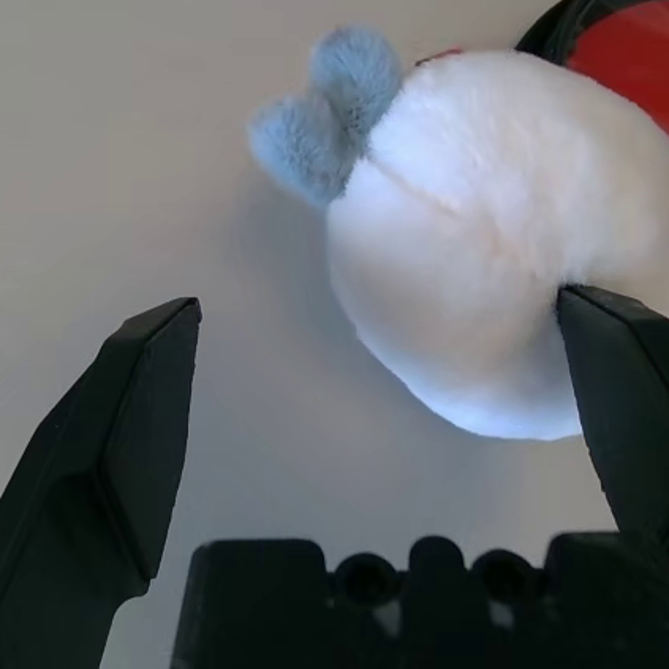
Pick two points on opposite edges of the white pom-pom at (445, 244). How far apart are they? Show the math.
True span ≈ 6.9 cm
Endpoints: (356, 334), (603, 87)
Span in the image = √((603 - 356)² + (334 - 87)²) = 349 px
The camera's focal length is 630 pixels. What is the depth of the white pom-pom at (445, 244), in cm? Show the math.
Distance = focal length × true span / span in the image = 630 × 6.9 / 349 = 12.5 cm
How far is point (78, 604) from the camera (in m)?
0.078
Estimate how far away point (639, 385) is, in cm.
8.9
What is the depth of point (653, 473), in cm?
8.5
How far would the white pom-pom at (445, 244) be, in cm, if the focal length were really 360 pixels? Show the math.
Distance = focal length × true span / span in the image = 360 × 6.9 / 349 = 7.1 cm
